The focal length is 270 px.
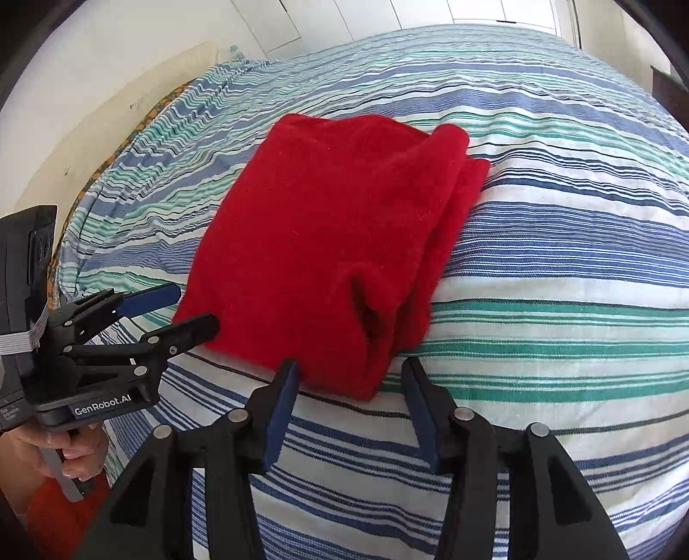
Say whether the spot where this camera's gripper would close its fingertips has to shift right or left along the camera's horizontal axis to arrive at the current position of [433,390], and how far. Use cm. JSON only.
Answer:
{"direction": "right", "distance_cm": 2.9}

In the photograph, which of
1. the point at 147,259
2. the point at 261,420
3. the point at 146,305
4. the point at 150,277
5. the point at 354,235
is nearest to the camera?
the point at 261,420

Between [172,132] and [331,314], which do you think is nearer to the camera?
[331,314]

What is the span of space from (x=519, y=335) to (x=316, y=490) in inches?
4.70

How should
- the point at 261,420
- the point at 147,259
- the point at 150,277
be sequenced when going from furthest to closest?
the point at 147,259 → the point at 150,277 → the point at 261,420

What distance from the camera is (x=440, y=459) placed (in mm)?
61

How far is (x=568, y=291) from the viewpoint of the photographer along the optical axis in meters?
0.102

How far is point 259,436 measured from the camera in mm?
69

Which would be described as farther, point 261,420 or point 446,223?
point 446,223

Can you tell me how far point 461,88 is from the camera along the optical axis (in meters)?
0.235

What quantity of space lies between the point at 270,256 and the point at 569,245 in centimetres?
18.1

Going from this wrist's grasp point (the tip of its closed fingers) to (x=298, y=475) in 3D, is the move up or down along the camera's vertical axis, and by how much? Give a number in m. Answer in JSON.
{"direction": "down", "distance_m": 0.052}

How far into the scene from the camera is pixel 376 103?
281 millimetres

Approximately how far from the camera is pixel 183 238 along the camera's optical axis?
0.958 feet

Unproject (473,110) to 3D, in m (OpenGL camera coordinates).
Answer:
(0.128, 0.190, -0.202)

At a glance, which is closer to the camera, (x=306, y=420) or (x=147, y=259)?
(x=306, y=420)

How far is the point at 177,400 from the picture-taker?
6.03 inches

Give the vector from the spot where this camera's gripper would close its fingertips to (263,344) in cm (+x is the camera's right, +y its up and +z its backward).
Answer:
(-4.9, 0.9, -1.4)

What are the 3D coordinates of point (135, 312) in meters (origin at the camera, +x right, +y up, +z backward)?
(-0.165, -0.014, -0.157)

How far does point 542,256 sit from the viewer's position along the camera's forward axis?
116 mm

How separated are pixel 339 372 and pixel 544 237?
137 mm

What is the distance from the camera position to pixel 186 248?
0.272 metres

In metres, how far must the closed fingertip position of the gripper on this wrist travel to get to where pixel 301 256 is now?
0.067

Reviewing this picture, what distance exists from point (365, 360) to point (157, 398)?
10.5 centimetres

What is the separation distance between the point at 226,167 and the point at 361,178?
31.1 cm

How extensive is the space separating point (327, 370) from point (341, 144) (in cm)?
17.3

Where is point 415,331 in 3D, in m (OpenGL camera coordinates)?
(0.032, -0.017, -0.121)
